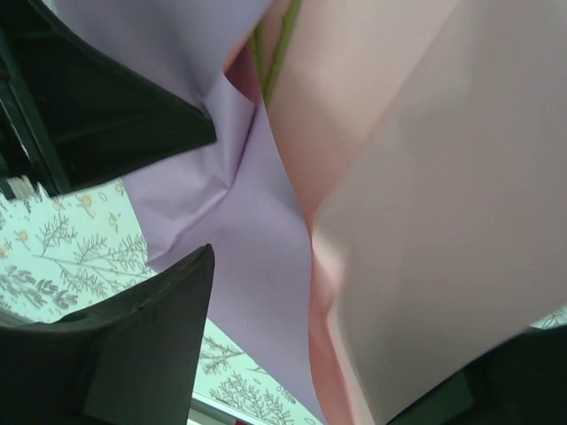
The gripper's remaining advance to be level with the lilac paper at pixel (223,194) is 0.072 m.
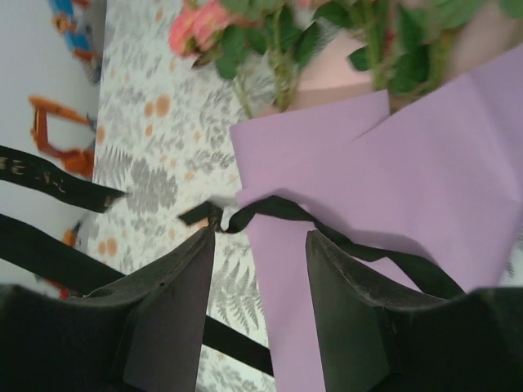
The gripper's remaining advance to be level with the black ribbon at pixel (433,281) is 0.035 m.
